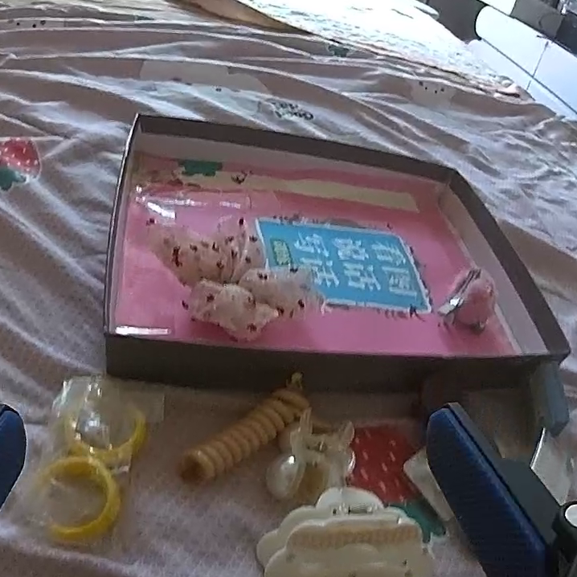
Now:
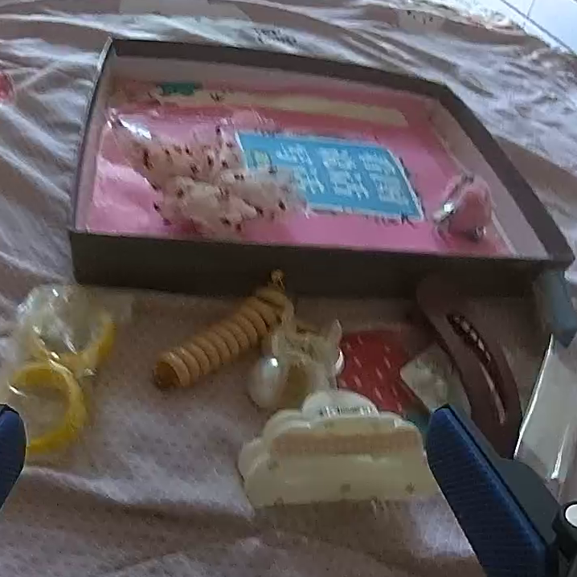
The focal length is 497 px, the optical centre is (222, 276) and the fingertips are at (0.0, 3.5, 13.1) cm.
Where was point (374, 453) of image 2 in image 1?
[378, 544]
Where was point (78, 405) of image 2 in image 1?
[114, 499]
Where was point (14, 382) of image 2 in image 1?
[52, 473]
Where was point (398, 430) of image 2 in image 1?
[400, 526]
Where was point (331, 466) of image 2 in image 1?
[340, 556]
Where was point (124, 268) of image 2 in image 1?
[154, 364]
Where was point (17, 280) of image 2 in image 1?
[50, 369]
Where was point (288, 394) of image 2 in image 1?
[303, 487]
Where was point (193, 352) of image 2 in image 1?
[217, 448]
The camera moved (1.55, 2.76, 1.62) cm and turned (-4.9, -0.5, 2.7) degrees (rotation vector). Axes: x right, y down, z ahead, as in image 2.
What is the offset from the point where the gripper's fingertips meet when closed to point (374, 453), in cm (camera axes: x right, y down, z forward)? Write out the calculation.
In image 1: (378, 544)
Lens distortion: too large to triangulate
Depth ≈ 16.6 cm
Right of the camera ≈ 5.5 cm
Down from the camera ≈ 6.4 cm
From the fingertips = (right, down, depth) - fingertips = (5.5, 6.4, 16.6) - (0.0, 3.5, 13.1) = (5.5, 2.9, 3.5) cm
Between the fingers? no
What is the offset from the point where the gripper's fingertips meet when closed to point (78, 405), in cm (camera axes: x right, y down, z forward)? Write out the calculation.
In image 1: (114, 499)
Lens distortion: large, but it has little effect on this depth
Corrected for the turn = (114, 499) rotated by (4.9, 0.5, -2.7) degrees = (131, 454)
Shift in x = 131 - 78 = 53 px
Pixels from centre = 131 - 222 = -91 px
Depth = (focal length · move right - pixels from centre · move ahead) / shift = (497 · 1.55 - (-91) · 1.62) / 53 = (770.35 - (-147.42)) / 53 = 917.77 / 53 = 17.3 cm
Right of the camera ≈ -5.3 cm
Down from the camera ≈ 4.7 cm
From the fingertips = (right, down, depth) - fingertips = (-5.3, 4.7, 17.3) - (0.0, 3.5, 13.1) = (-5.3, 1.2, 4.2) cm
Between the fingers? no
